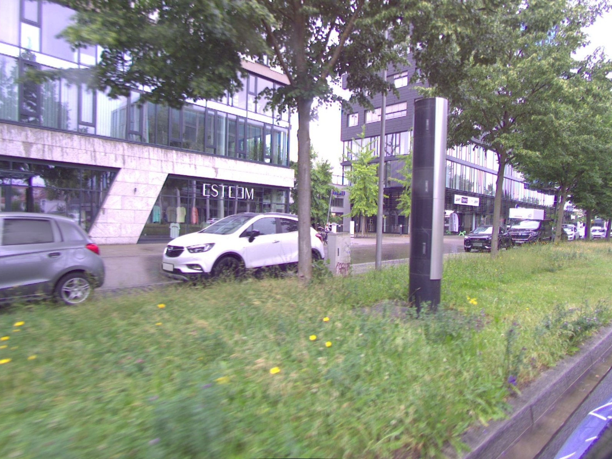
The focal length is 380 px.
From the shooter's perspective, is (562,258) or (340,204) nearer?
(562,258)

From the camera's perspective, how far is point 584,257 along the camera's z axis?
13.9 meters

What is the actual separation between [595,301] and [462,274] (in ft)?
9.40

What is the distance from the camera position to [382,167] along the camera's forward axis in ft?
33.6

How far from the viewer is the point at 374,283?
7.63 metres

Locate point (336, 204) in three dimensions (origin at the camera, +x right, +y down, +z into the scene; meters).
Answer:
(3.56, -2.87, 44.39)

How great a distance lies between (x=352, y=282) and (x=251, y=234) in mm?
2399

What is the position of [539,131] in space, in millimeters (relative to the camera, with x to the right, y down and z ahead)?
(7634, -3098, 12612)

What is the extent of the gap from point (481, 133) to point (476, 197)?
3253cm

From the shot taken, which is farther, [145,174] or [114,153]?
[145,174]

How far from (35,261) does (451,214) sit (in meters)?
42.6

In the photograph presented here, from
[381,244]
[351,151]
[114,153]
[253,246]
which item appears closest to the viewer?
[253,246]

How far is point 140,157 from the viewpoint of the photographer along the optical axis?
17.6 m

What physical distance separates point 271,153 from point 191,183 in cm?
1663

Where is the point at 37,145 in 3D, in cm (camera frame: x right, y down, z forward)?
(-1060, -320, 1469)

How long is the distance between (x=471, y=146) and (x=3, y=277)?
14.8 meters

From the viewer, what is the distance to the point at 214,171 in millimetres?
20461

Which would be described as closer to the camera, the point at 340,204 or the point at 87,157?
the point at 87,157

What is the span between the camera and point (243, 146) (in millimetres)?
22105

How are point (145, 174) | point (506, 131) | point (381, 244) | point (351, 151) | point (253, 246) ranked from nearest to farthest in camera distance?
point (253, 246) < point (381, 244) < point (506, 131) < point (145, 174) < point (351, 151)

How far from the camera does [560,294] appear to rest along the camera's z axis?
7249 millimetres

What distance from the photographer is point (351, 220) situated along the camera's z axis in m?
38.5

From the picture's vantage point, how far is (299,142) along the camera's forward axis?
22.5 feet
